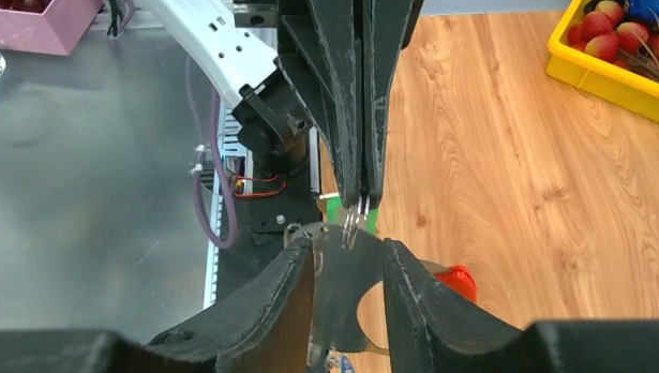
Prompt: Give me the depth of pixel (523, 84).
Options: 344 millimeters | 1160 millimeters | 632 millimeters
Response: 632 millimeters

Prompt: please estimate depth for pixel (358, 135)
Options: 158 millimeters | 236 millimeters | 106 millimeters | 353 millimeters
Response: 158 millimeters

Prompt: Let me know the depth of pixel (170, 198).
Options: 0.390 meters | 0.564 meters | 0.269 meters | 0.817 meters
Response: 0.564 meters

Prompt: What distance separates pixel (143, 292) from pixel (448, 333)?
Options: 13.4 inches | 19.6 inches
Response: 19.6 inches

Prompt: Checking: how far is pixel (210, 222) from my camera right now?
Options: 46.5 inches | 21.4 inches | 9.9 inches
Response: 21.4 inches

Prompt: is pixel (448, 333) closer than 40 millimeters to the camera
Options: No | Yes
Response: No

